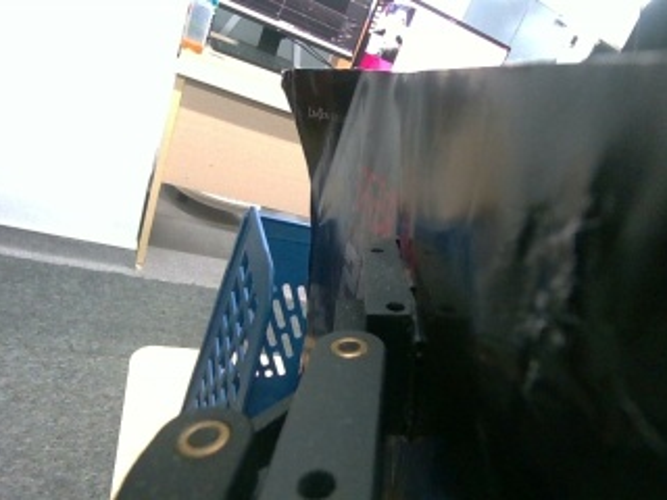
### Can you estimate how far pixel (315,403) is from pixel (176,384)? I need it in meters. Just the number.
0.5

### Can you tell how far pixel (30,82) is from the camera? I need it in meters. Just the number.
1.3

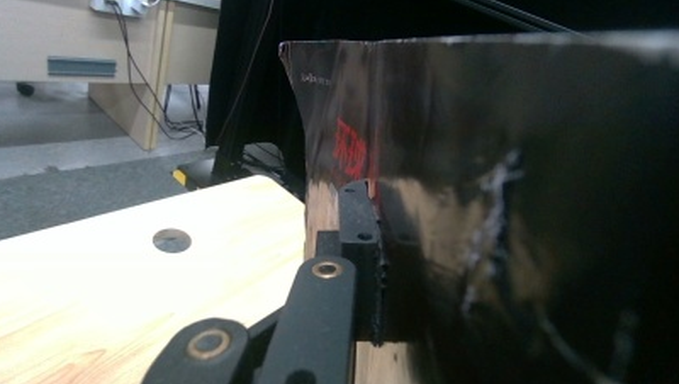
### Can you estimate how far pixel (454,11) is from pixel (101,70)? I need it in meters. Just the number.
1.3

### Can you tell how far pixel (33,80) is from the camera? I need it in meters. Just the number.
1.2

